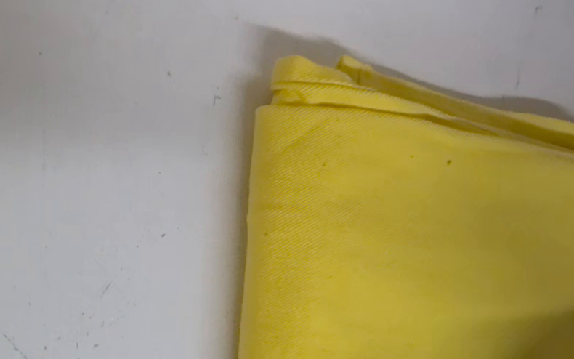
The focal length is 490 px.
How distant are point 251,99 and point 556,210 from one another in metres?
0.205

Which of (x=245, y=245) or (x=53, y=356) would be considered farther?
(x=245, y=245)

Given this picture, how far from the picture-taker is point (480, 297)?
33.0 cm

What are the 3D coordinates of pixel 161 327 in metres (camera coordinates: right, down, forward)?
(-0.062, 0.070, 0.235)

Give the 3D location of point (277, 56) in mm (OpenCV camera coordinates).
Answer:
(-9, -61, 285)

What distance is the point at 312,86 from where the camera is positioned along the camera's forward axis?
275 mm

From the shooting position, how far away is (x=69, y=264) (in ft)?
0.685

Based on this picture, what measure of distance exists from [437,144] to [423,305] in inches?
3.30

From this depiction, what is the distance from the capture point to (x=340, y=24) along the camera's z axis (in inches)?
12.28

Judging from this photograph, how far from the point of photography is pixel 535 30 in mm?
414

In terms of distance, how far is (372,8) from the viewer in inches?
12.88

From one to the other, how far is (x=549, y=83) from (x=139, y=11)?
0.995 feet

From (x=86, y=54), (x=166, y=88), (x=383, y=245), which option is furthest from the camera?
(x=383, y=245)

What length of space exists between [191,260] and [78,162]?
0.246 ft

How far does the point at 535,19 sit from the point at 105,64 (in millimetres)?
309

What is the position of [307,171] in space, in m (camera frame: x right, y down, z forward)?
(0.007, -0.003, 0.266)

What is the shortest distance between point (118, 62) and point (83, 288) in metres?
0.104

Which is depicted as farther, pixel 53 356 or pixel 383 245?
pixel 383 245

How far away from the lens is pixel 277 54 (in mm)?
285

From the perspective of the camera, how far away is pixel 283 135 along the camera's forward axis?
0.262m

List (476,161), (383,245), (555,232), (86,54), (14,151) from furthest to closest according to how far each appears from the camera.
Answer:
(555,232), (476,161), (383,245), (86,54), (14,151)

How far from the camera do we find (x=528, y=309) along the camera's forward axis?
0.355 m

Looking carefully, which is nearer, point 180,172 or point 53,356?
point 53,356
